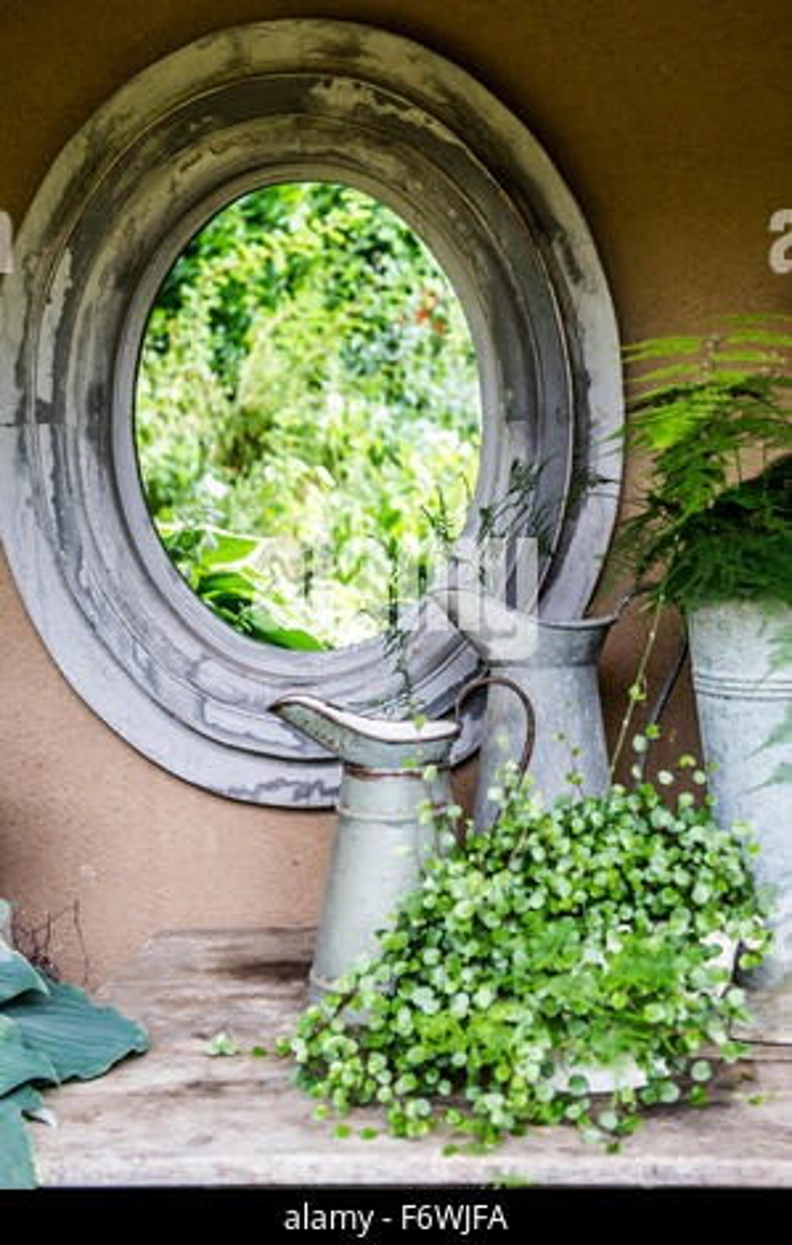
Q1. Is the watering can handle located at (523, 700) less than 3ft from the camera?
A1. no

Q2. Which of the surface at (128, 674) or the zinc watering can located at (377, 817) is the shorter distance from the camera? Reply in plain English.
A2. The zinc watering can located at (377, 817), I think.

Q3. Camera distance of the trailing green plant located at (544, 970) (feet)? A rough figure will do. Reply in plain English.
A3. I'd say 5ft.

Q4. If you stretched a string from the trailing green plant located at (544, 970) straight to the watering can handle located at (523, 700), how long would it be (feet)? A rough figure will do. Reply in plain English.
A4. 1ft or so.

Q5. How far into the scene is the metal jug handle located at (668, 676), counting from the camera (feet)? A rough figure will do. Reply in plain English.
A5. Roughly 6ft.

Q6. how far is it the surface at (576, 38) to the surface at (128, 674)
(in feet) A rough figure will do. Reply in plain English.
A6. roughly 3ft

